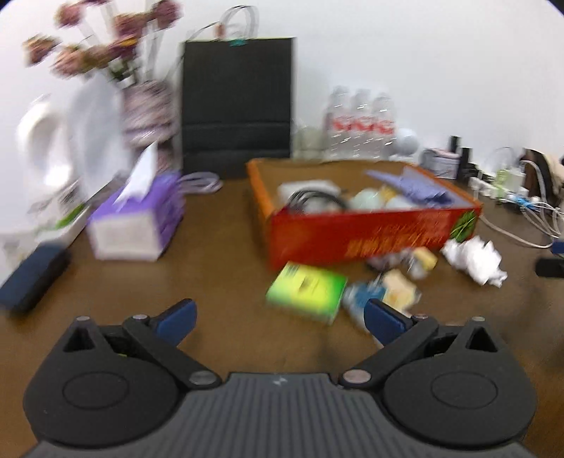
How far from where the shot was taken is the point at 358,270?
298mm

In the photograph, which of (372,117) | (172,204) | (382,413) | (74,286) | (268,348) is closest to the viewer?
(382,413)

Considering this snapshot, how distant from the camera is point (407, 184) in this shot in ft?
1.195

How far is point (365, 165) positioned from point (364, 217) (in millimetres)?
257

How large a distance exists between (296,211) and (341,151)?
1.304ft

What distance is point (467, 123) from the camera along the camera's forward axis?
0.687 m

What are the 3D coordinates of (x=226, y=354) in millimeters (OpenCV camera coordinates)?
(-45, 97, 198)

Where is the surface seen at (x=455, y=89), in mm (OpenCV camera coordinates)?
(571, -482, 626)

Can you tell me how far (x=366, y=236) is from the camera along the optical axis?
0.951ft

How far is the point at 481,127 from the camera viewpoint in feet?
2.283

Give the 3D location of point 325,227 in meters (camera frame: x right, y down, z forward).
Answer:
(0.045, -0.009, 0.272)

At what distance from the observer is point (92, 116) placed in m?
0.551

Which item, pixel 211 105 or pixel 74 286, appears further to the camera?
pixel 211 105

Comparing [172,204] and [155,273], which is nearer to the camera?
[155,273]

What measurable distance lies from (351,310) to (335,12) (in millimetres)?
720

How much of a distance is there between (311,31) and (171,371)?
2.441 ft

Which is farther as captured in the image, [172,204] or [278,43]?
[278,43]

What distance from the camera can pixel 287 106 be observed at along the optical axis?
0.528 metres

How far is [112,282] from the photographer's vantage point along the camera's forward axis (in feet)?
0.862

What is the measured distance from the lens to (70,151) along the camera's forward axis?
310 mm

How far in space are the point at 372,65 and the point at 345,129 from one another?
220 millimetres

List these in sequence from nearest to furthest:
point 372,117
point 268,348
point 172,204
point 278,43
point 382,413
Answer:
point 382,413
point 268,348
point 172,204
point 278,43
point 372,117

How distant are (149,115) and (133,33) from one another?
197 mm
